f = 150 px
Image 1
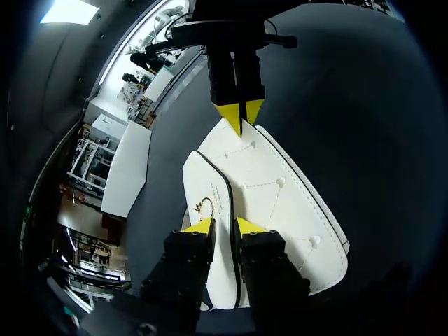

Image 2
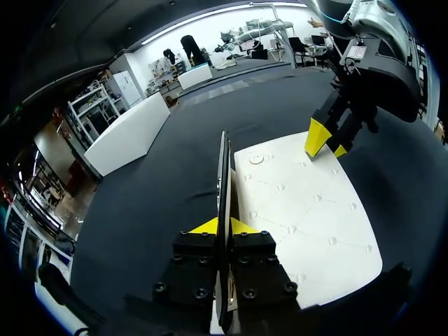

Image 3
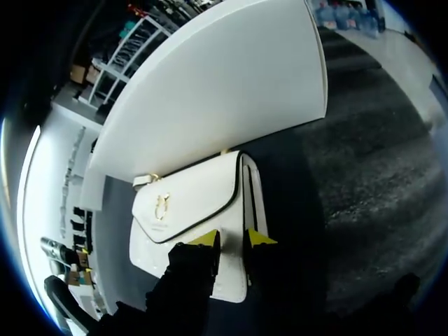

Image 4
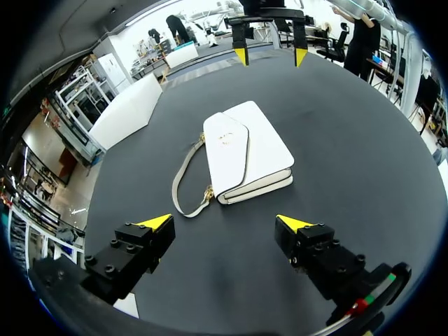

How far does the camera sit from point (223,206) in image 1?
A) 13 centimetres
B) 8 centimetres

A) 13 centimetres

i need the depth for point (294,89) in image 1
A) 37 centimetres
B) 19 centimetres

B) 19 centimetres

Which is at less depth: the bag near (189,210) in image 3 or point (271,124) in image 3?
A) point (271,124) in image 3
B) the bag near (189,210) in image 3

B) the bag near (189,210) in image 3

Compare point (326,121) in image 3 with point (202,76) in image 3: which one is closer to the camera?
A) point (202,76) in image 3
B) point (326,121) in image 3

A) point (202,76) in image 3

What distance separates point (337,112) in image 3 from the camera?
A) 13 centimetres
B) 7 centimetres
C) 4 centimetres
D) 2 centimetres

A) 13 centimetres

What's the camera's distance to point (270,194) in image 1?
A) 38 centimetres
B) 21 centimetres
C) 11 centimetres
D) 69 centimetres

C) 11 centimetres

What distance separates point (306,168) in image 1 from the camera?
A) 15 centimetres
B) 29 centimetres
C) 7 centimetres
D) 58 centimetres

A) 15 centimetres

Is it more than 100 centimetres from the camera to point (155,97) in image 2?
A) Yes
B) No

B) No

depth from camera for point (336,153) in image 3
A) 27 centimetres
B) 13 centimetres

B) 13 centimetres

